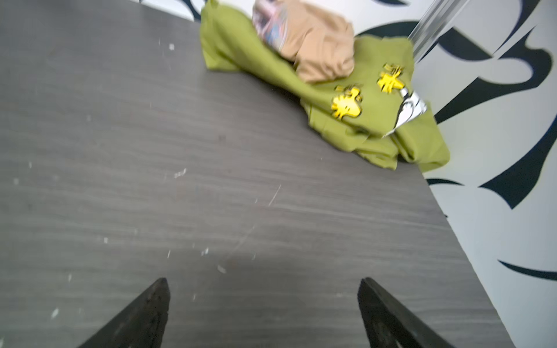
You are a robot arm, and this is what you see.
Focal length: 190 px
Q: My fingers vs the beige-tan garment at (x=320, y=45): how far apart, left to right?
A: Looks like 2.4 inches right.
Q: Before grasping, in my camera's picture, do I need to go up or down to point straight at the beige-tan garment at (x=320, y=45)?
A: It has to go up to point at the beige-tan garment at (x=320, y=45).
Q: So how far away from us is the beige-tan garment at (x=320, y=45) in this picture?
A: Around 8.4 inches.
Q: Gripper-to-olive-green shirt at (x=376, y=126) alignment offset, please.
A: About 5.1 inches right and 1.4 inches up.
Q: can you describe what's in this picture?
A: a crumpled olive-green garment with yellow cartoon birds on it and a beige-tan piece of cloth lie at the far end of a grey wood-grain surface, next to a white wall with black shapes, with two dark gripper fingers at the bottom edge.
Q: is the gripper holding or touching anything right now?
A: no, it looks empty
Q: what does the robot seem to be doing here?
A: it looks like it's getting ready to handle the clothes on the table, maybe to fold or sort them.
